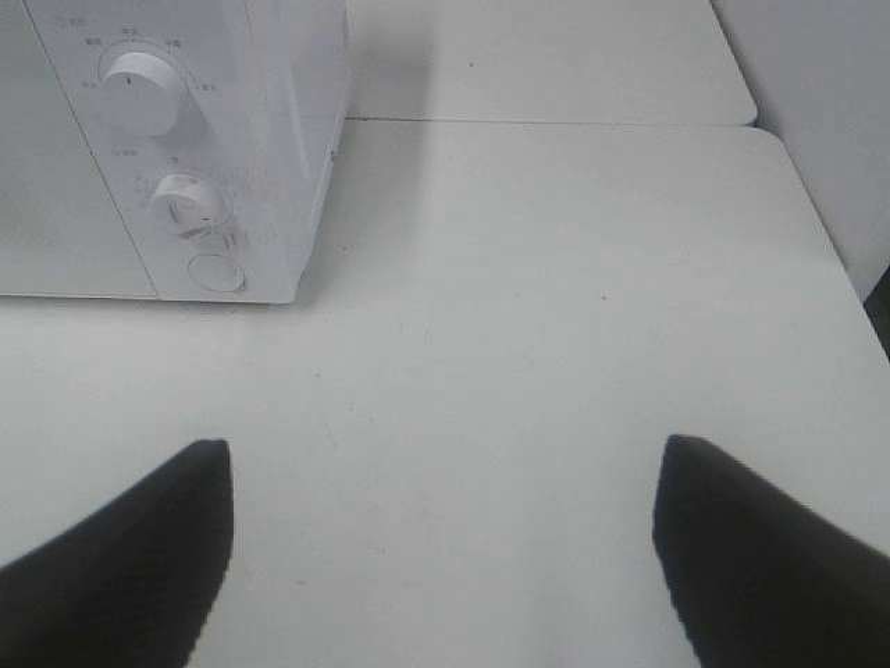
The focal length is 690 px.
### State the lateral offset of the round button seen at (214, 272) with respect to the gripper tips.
6 inches left.

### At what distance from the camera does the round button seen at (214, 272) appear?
18 inches.

